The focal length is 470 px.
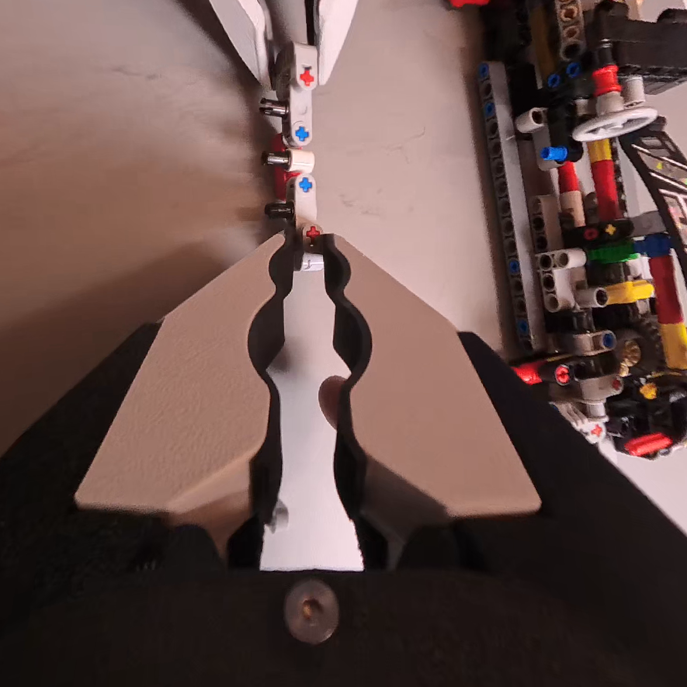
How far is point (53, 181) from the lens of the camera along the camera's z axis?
0.130 m

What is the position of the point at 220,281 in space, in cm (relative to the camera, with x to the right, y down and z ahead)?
(-2.9, -1.6, 10.6)

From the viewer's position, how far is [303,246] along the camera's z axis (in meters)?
0.147

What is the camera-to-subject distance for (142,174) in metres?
0.140

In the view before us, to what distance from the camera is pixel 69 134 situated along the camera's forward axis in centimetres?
13.1

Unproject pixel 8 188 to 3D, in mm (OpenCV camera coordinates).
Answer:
(-98, -46, 126)

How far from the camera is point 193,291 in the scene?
148 millimetres

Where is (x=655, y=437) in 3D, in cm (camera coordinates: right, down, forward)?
(9.9, 2.7, 16.5)

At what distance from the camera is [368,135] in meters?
0.170

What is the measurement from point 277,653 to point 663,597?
4.5 cm

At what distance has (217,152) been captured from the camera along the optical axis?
14.9cm

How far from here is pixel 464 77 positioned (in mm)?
186

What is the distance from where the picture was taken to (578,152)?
175mm
